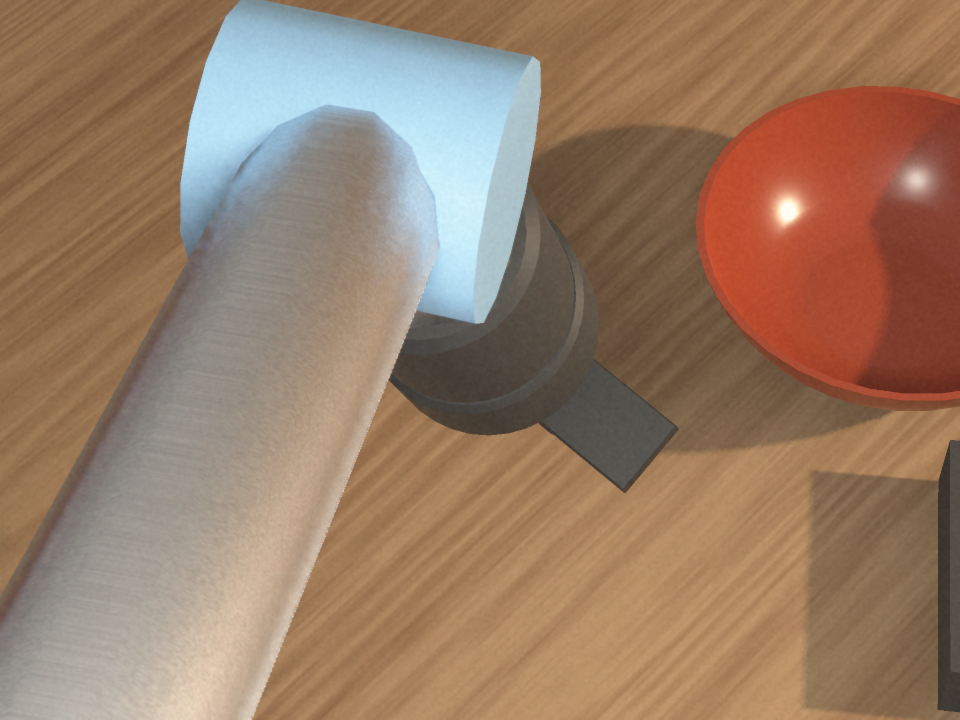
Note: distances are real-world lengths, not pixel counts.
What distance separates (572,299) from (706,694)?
0.743ft

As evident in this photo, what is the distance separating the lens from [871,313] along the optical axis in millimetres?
992

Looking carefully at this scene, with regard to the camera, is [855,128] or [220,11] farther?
[220,11]

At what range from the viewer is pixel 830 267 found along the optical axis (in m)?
1.005

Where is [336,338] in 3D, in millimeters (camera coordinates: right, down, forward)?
(-26, -4, 498)

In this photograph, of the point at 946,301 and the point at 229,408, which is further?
the point at 946,301

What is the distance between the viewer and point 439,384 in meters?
0.695

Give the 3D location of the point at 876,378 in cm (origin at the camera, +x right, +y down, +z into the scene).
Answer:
(14.3, 0.7, 97.4)

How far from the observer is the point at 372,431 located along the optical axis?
95.9cm

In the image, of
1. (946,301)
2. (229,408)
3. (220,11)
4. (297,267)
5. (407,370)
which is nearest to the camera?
(229,408)

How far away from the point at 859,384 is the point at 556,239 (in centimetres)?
29.9

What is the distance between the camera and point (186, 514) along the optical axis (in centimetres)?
44.0

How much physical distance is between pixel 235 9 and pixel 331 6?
51.0 centimetres

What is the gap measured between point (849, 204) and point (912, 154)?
3.0 cm

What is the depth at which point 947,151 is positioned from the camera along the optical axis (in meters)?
1.011

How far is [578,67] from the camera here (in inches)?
42.04

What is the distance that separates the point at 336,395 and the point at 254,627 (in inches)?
2.59

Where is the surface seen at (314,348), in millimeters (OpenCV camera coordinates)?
(-30, -2, 491)

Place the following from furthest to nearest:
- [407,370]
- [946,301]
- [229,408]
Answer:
[946,301], [407,370], [229,408]

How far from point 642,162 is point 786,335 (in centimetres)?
10.0

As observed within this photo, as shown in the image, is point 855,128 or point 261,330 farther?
point 855,128

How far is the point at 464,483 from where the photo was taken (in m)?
0.947

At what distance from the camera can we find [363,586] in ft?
3.019
